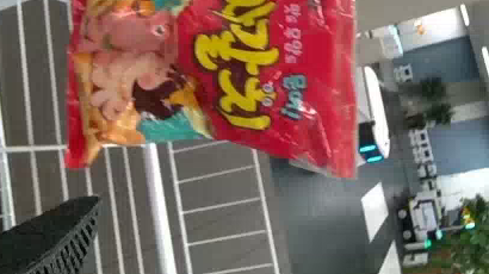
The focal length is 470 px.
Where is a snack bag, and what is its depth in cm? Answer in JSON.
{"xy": [236, 55], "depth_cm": 30.5}
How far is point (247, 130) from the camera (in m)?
0.317
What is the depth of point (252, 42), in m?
0.306
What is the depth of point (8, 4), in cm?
48.5
